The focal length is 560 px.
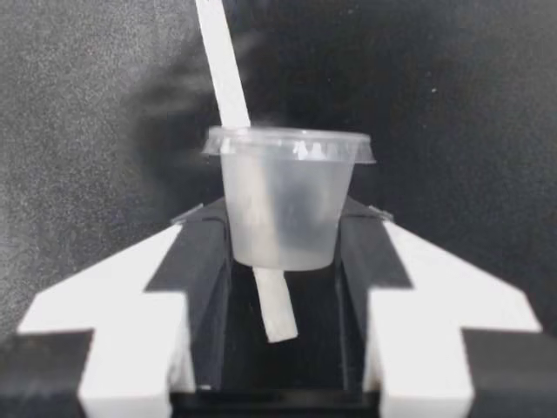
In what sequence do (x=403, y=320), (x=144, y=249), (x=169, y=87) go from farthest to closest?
(x=169, y=87), (x=144, y=249), (x=403, y=320)

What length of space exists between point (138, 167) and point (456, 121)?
99mm

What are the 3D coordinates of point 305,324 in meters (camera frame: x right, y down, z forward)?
(0.008, 0.030, 0.156)

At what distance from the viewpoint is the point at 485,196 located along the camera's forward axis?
6.08 inches

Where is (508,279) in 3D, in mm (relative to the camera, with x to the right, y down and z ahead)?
(62, 17, 148)

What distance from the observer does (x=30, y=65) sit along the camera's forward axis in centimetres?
19.7

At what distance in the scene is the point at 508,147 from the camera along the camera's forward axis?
0.16 meters

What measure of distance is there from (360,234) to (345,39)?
0.328 feet

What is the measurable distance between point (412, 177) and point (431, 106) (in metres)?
0.02

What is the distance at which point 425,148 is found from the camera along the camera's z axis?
16.1 cm

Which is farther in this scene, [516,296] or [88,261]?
[88,261]

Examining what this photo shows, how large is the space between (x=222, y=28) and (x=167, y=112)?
3.4 cm

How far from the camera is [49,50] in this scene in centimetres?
19.7

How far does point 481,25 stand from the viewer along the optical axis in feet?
0.54

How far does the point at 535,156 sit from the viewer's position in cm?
15.4

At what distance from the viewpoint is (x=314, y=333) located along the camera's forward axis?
0.15 meters

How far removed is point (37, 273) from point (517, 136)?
15.1 centimetres

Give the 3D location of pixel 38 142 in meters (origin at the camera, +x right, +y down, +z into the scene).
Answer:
(-0.081, -0.025, 0.189)

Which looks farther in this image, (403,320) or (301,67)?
(301,67)

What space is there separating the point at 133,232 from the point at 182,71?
5.6cm

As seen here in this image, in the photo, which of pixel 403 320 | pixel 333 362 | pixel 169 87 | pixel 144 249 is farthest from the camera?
pixel 169 87

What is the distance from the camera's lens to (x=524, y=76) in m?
0.16
